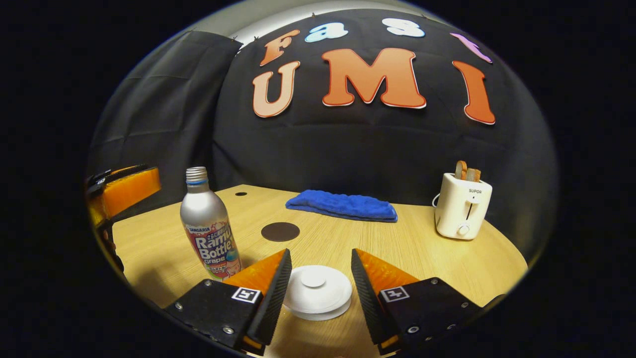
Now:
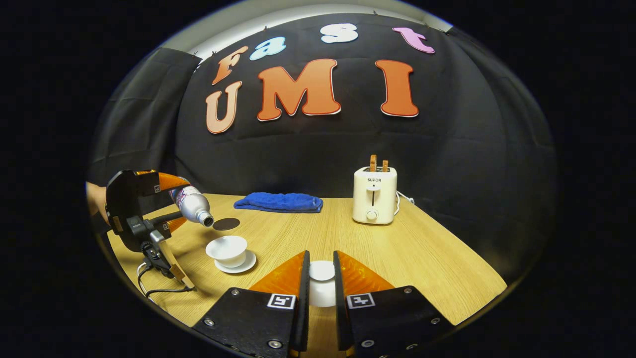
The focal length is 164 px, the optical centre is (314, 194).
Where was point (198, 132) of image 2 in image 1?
[242, 114]
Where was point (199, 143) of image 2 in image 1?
[244, 128]
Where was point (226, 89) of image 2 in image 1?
[280, 69]
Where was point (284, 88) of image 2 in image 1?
[357, 72]
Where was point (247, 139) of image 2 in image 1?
[307, 126]
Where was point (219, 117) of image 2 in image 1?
[271, 99]
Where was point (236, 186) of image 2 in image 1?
[287, 181]
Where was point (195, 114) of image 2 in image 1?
[239, 95]
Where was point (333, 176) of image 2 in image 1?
[407, 180]
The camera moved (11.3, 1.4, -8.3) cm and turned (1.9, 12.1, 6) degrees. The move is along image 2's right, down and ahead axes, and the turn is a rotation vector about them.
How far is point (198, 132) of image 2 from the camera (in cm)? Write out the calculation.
Same point in image 1: (242, 114)
Lens distortion: too large to triangulate
Depth: about 59.7 cm
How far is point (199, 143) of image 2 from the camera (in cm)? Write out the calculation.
Same point in image 1: (244, 128)
Lens distortion: too large to triangulate
Depth: about 62.8 cm
